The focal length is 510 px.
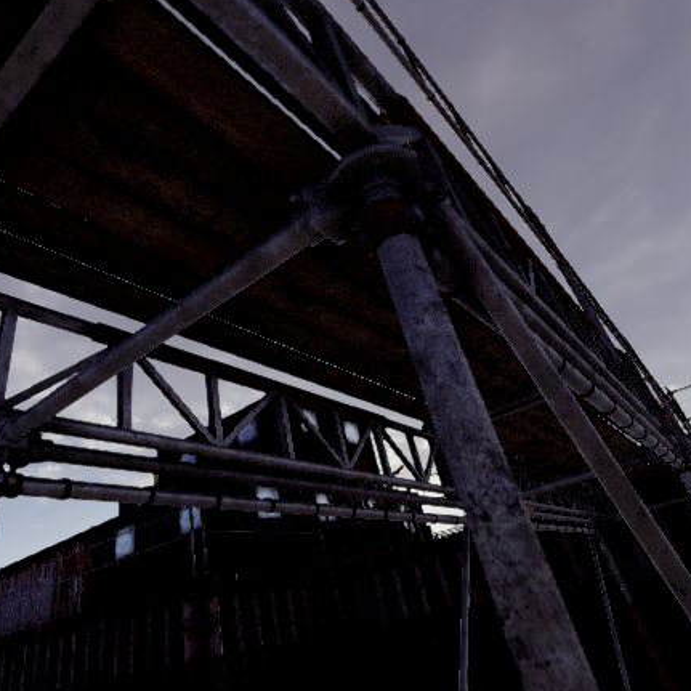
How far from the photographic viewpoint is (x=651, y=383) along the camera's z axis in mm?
7252

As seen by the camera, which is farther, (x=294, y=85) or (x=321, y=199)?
(x=321, y=199)

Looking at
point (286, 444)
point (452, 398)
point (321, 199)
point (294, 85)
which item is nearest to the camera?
point (452, 398)

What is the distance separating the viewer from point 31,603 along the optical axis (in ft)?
54.0

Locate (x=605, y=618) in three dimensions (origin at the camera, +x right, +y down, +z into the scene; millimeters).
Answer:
(4147, 4348, 9502)

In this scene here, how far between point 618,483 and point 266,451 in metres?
15.2

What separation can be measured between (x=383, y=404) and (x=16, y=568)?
1951 cm

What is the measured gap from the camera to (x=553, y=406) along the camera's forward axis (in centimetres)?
112

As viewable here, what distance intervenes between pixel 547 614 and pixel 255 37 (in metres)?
0.80

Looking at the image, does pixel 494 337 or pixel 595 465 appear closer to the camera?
pixel 595 465

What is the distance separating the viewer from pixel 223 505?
2300 mm

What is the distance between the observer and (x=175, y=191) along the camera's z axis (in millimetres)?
1593

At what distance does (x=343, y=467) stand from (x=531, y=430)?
2.68 metres

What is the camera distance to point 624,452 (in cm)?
721

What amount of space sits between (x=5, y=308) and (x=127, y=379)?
53 centimetres

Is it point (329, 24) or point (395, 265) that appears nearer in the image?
point (395, 265)

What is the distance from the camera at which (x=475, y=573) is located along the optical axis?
426 inches

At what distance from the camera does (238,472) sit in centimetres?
244

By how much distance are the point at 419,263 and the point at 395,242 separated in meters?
0.05

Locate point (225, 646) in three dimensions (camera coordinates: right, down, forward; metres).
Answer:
(-2.15, 5.19, 9.44)

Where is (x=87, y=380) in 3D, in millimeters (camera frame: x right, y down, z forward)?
(-692, 93, 1322)

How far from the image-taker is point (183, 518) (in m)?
13.5

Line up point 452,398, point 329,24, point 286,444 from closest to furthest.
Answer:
1. point 452,398
2. point 329,24
3. point 286,444
